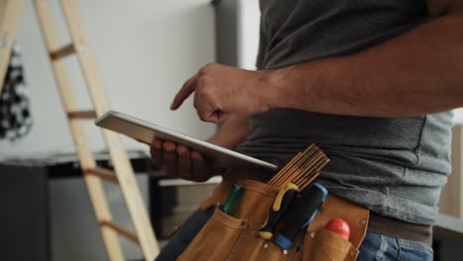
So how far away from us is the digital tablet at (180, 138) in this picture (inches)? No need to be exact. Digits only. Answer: 32
